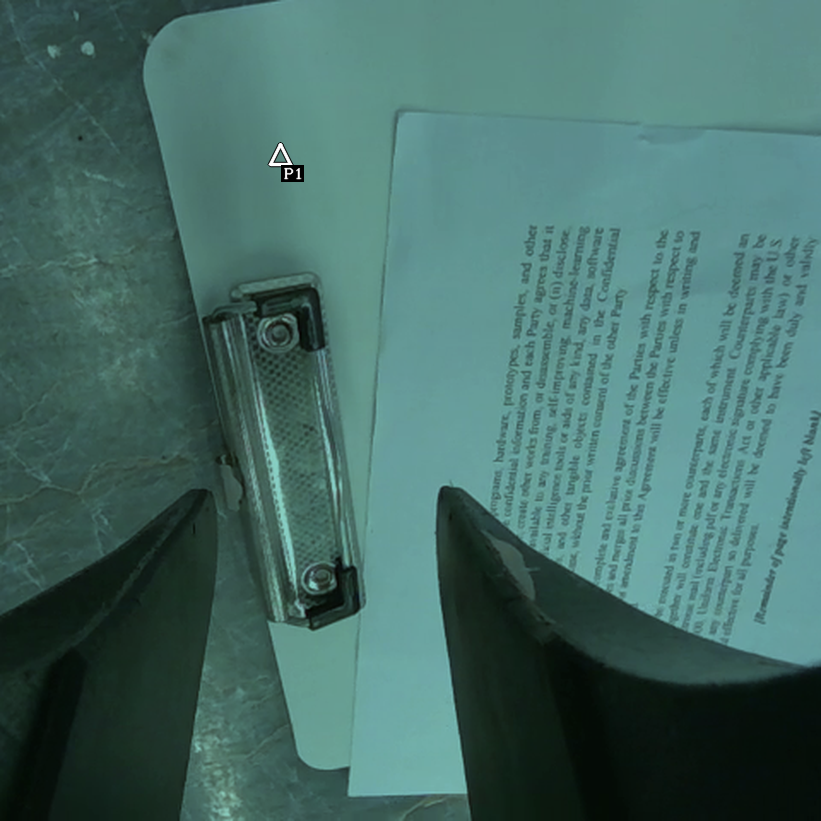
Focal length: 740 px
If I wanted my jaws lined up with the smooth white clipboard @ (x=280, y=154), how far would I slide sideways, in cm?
left 1.0 centimetres
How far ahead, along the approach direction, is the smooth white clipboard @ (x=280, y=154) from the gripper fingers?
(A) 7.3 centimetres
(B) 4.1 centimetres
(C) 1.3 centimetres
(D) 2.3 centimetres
A
